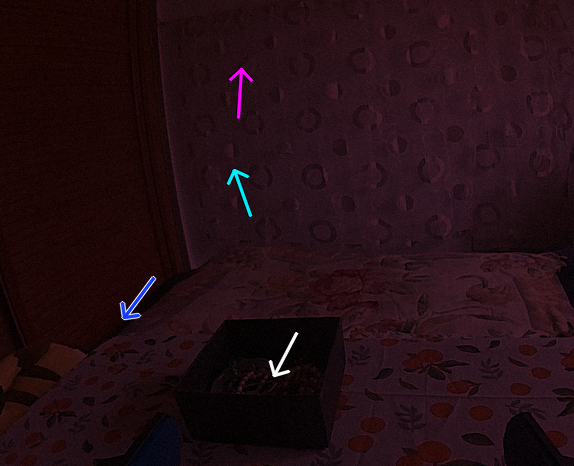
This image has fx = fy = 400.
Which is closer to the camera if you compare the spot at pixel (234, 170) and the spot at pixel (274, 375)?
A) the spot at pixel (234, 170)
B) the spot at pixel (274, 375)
B
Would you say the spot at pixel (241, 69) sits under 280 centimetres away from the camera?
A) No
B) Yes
B
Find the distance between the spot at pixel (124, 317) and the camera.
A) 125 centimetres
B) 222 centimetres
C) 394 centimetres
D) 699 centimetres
A
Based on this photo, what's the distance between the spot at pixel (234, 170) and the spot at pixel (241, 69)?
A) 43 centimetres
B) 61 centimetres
B
